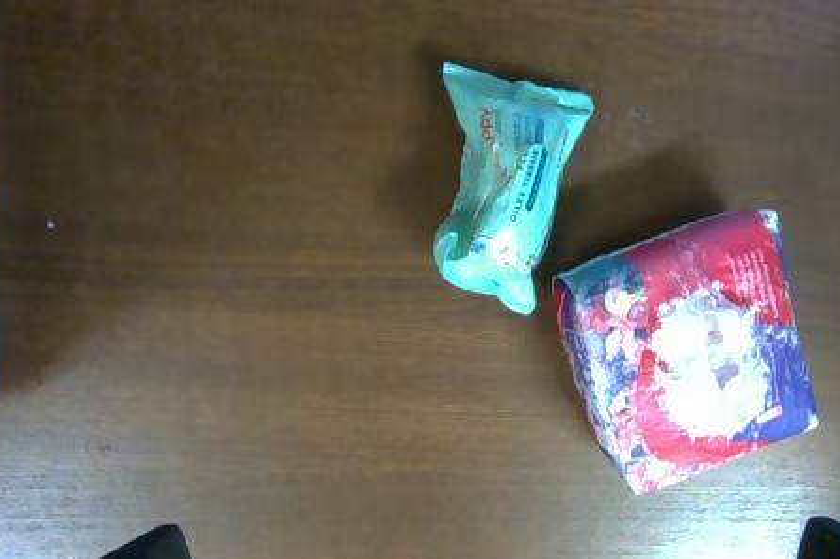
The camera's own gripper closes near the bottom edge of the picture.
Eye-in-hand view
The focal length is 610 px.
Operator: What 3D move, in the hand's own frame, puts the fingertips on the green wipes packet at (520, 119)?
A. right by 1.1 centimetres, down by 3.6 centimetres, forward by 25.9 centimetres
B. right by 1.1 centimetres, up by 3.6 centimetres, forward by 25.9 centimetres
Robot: B
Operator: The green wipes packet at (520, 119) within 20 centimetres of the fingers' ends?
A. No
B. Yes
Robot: A
